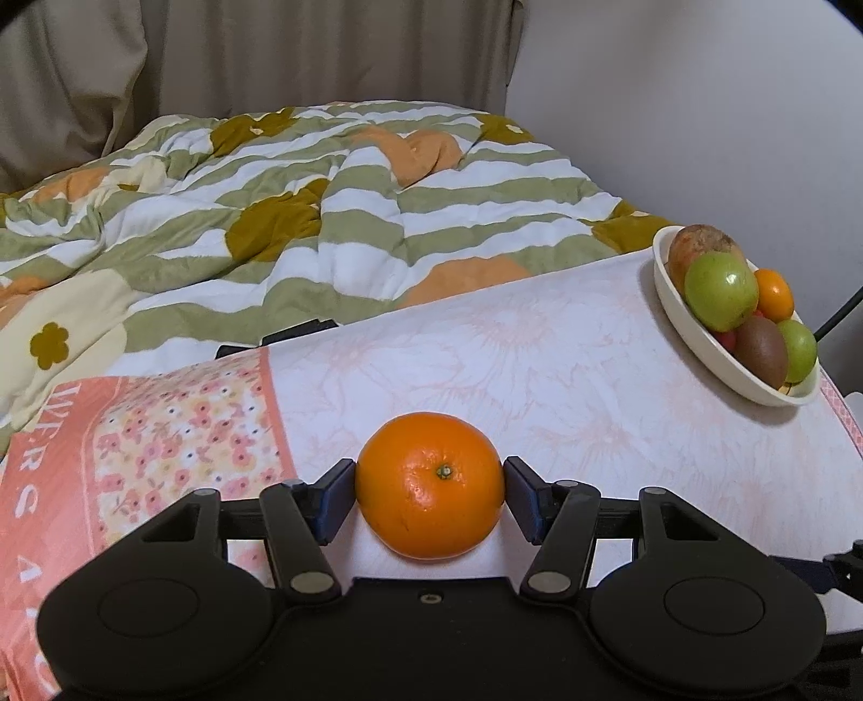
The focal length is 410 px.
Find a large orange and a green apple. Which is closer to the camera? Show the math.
Large orange: pixel (430, 475), depth ~ 12.9 cm
Green apple: pixel (720, 288), depth ~ 20.0 cm
Comparison: 12.9 < 20.0
Closer to the camera: large orange
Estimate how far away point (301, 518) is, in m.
0.087
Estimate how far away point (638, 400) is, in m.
0.222
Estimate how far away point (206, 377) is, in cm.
19.9
